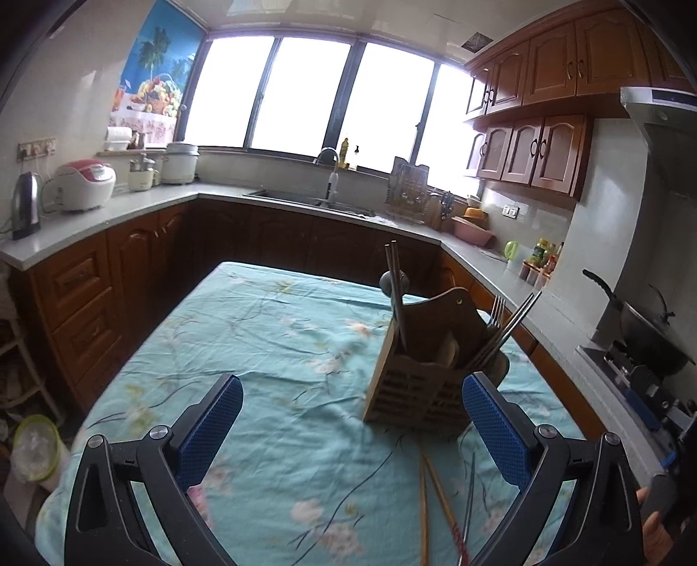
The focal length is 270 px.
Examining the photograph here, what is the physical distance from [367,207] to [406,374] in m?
1.747

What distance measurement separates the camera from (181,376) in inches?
11.47

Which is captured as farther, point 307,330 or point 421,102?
point 421,102

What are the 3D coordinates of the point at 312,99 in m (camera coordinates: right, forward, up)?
(-0.307, 1.635, 1.525)

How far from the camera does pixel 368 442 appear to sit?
0.288 metres

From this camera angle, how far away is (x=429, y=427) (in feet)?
1.021

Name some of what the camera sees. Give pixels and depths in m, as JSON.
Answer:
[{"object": "teal floral tablecloth", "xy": [270, 340], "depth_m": 0.416}, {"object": "fork", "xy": [497, 311], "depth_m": 0.324}, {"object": "wooden utensil holder", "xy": [425, 388], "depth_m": 0.284}]

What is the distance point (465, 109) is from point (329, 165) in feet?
3.718

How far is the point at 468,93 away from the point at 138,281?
7.953 feet

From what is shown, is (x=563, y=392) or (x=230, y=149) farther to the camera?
(x=230, y=149)

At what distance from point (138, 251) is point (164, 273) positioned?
268 millimetres

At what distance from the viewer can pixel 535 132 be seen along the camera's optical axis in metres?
0.936

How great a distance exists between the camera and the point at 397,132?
5.838 ft

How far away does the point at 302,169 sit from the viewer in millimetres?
1743

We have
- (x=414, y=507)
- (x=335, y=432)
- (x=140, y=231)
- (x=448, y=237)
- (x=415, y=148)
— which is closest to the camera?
(x=414, y=507)

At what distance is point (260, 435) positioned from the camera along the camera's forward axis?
0.854 ft

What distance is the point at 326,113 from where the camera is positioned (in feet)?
5.569

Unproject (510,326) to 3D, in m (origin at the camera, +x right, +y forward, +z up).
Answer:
(0.199, 0.296, -0.037)
